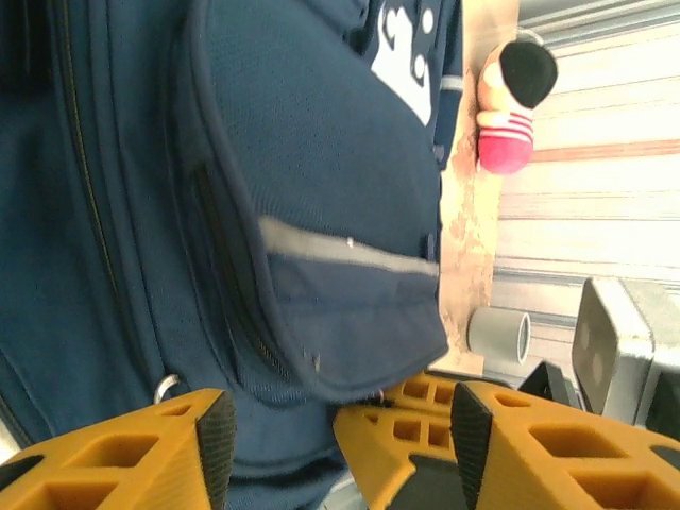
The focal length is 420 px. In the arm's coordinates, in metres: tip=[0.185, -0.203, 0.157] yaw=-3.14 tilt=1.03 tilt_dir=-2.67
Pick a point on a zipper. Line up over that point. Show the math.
Zipper: at (244, 318)
Spot straight below the gripper: (181, 356)
Gap right in the picture ≈ 0.012 m
Gap up in the picture ≈ 0.012 m
Picture right, in the arm's axes = (cos(yaw), sin(yaw)) = (cos(-3.14), sin(-3.14)) = (-1.000, -0.002)
Picture up, in the arm's axes = (-sin(yaw), cos(yaw)) = (0.002, -1.000)
Move = gap right × picture right + gap up × picture up = 0.012 × (-1.000, -0.002) + 0.012 × (0.002, -1.000) = (-0.012, -0.012) m
Target = tip + move = (0.185, -0.203) + (-0.012, -0.012) = (0.173, -0.215) m
Distance to move = √((-0.012)² + (-0.012)²) = 0.017 m
Lined up before the move (within 0.02 m)? 0.017 < 0.02, so yes
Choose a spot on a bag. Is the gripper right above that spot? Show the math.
Bag: at (220, 186)
Spot straight below the gripper: (181, 356)
Gap right in the picture ≈ 0.001 m
Gap up in the picture ≈ 0.051 m
Picture right, in the arm's axes = (cos(yaw), sin(yaw)) = (cos(-3.14), sin(-3.14)) = (-1.000, -0.002)
Picture up, in the arm's axes = (-sin(yaw), cos(yaw)) = (0.002, -1.000)
Move = gap right × picture right + gap up × picture up = 0.001 × (-1.000, -0.002) + 0.051 × (0.002, -1.000) = (-0.001, -0.051) m
Target = tip + move = (0.185, -0.203) + (-0.001, -0.051) = (0.184, -0.254) m
Distance to move = √((-0.001)² + (-0.051)²) = 0.051 m
Lined up (within 0.02 m)? 0.051 ≥ 0.02, so no
